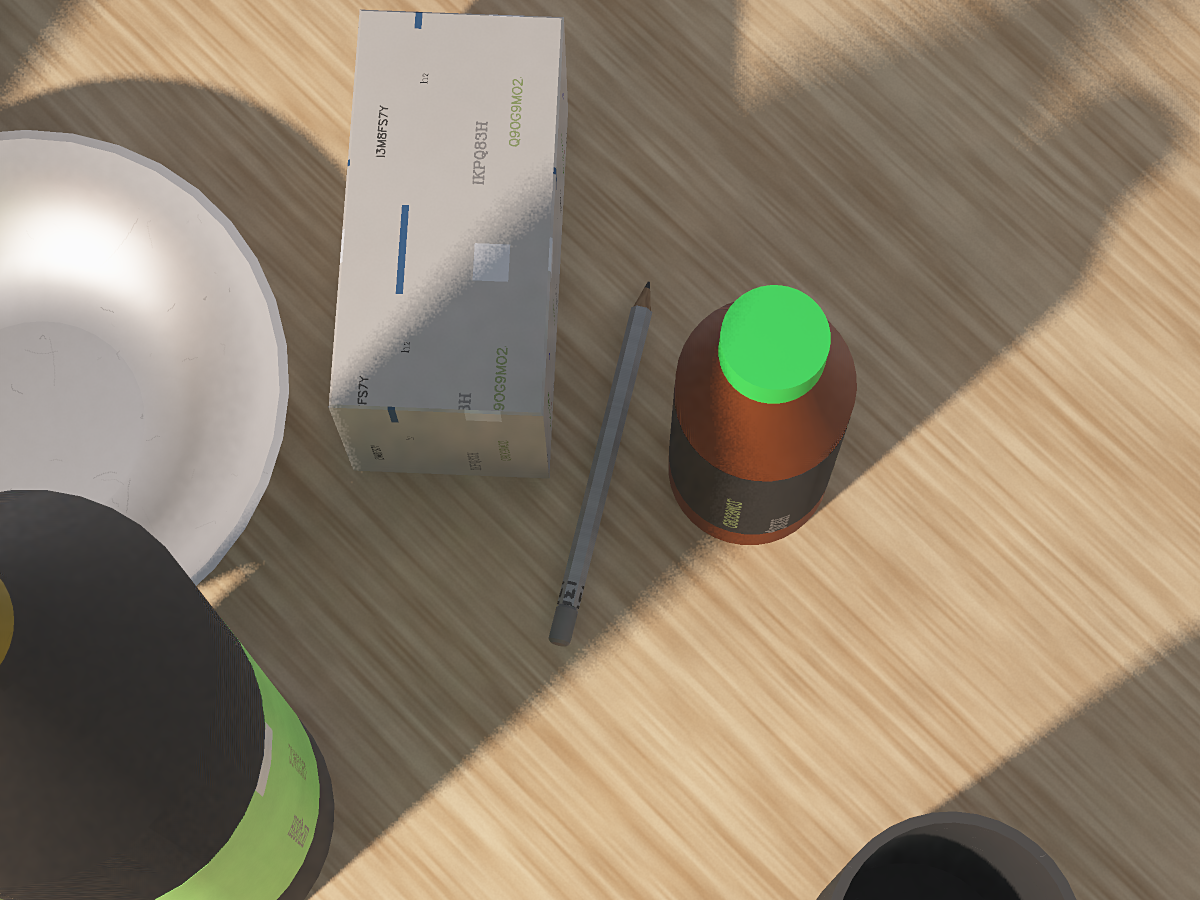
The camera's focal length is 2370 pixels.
How much distance separates the camera from the box at (x=451, y=244) in millimeters? Roughly is fine. Just the number.
=> 718
What is the distance between the camera and pixel (x=698, y=221) in millimeters? Roughly is fine. Just the number.
=> 798
Give me the depth of the pencil at (x=601, y=471). In millimeters, please. Roughly is fine. Just the number.
=> 767
I need the actual distance from pixel (x=2, y=197) to pixel (x=523, y=66), not the on-screen one. In millimeters, please. Roughly is fine. Just the number.
=> 181
Tell me how far into the scene the bottle at (x=759, y=415) sits, measured from the camera. In millimeters, please. Roughly is fine. Just the number.
=> 662
camera to pixel (x=91, y=617) longer than camera to pixel (x=2, y=197)? Answer yes or no.
=> no
In this image, is pixel (x=523, y=66) over 1000 mm away from the camera? Answer yes or no.
=> no
